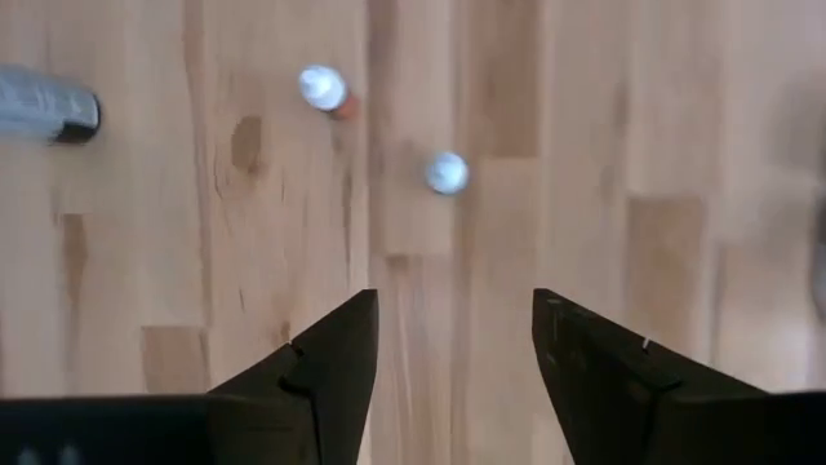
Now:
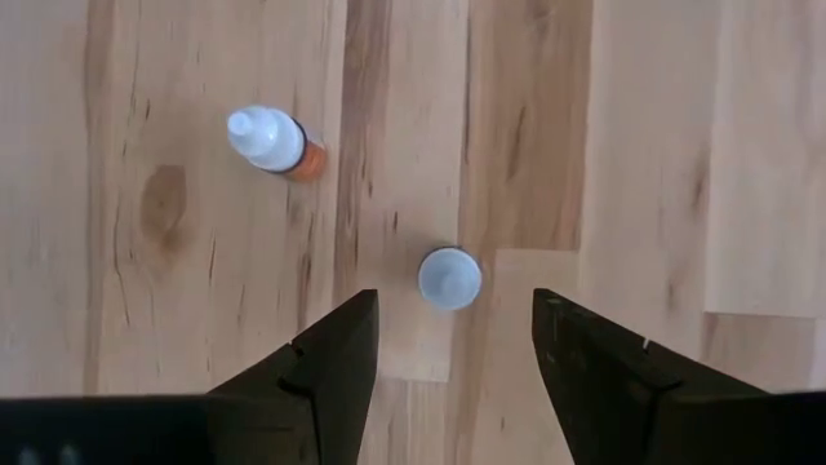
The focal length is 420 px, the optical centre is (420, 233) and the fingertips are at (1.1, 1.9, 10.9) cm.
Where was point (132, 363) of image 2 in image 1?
[233, 260]
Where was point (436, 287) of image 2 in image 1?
[438, 173]
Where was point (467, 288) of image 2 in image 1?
[462, 176]
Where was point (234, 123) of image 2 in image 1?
[305, 75]
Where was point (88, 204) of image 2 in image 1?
[195, 147]
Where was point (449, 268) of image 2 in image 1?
[445, 161]
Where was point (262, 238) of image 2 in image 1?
[317, 163]
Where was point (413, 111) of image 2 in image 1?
[417, 66]
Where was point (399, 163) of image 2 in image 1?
[409, 103]
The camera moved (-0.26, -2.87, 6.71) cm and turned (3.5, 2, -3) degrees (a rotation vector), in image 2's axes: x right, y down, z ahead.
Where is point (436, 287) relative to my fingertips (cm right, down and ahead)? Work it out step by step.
Same point in image 1: (438, 173)
Lens distortion: small
Corrected for the turn = (438, 173) rotated by (-3.5, -2, 3) degrees = (426, 200)
Disparity in y = 200 - 287 = -87 px
Pixels from centre = 200 - 233 = -33 px
Depth = (focal length * move down - pixels from centre * move ahead) / disparity = (420 * (-2.87) - (-33) * 6.71) / (-87) = (-1205.4 - (-221.43)) / (-87) = -983.97 / (-87) = 11.3 cm
Right of the camera = (x - centre x) * depth / focal length = (436 - 420) * 11.3 / 420 = 0.4 cm
Down from the camera = (y - centre y) * depth / focal length = (287 - 233) * 11.3 / 420 = 1.5 cm
From the fingertips = (right, down, depth) - fingertips = (0.4, 1.5, 11.3) - (1.1, 1.9, 10.9) = (-0.7, -0.4, 0.4) cm
Between the fingers? maybe
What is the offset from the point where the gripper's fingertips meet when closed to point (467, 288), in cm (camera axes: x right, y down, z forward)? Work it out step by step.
Same point in image 1: (462, 176)
Lens distortion: small
Corrected for the turn = (462, 176) rotated by (-3.5, -2, 3) degrees = (449, 204)
Disparity in y = 204 - 288 = -84 px
Pixels from centre = 204 - 233 = -29 px
Depth = (focal length * move down - pixels from centre * move ahead) / disparity = (420 * (-2.87) - (-29) * 6.71) / (-84) = (-1205.4 - (-194.59)) / (-84) = -1010.81 / (-84) = 12.0 cm
Right of the camera = (x - centre x) * depth / focal length = (467 - 420) * 12.0 / 420 = 1.3 cm
Down from the camera = (y - centre y) * depth / focal length = (288 - 233) * 12.0 / 420 = 1.6 cm
From the fingertips = (right, down, depth) - fingertips = (1.3, 1.6, 12.0) - (1.1, 1.9, 10.9) = (0.2, -0.3, 1.1) cm
Between the fingers? maybe
